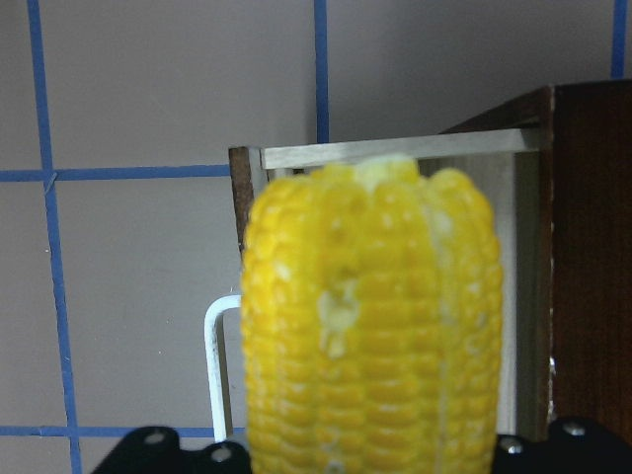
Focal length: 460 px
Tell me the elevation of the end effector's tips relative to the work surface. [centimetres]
24.2 cm
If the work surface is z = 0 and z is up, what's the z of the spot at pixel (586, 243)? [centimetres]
21.3 cm
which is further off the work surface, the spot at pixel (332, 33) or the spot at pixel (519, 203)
The spot at pixel (519, 203)
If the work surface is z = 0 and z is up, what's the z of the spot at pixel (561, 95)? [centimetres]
21.1 cm
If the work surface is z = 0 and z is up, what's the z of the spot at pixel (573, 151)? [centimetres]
21.2 cm
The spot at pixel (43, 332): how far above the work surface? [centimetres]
0.0 cm
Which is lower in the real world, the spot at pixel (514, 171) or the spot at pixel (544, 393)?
The spot at pixel (514, 171)
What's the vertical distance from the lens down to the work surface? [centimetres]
39.4 cm
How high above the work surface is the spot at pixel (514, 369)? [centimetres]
12.6 cm
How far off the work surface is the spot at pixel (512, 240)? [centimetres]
12.6 cm
